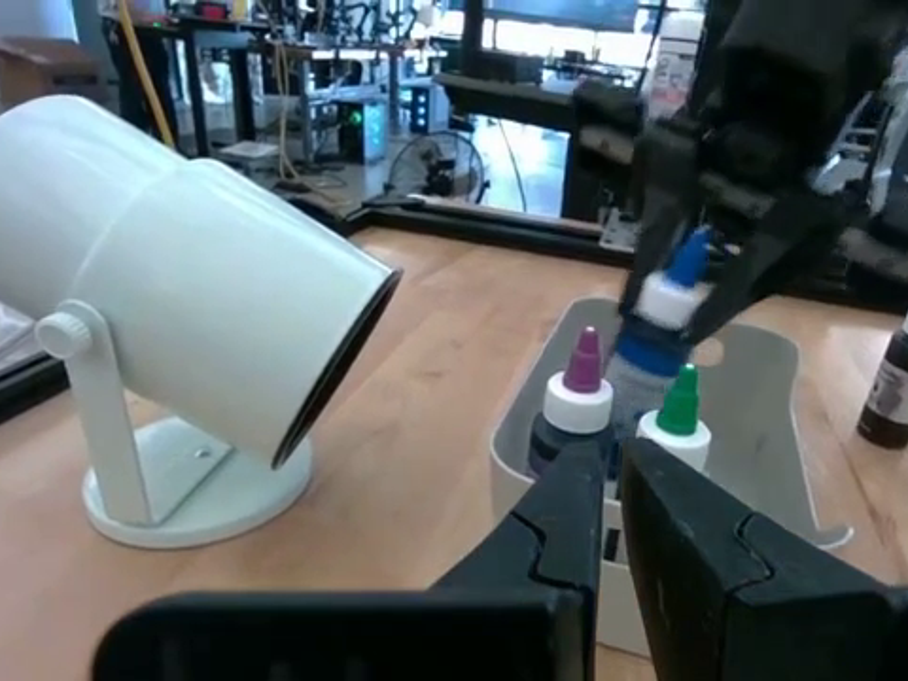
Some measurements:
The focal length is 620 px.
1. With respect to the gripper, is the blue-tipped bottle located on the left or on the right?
right
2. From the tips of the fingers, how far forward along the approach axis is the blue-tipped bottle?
14.5 cm
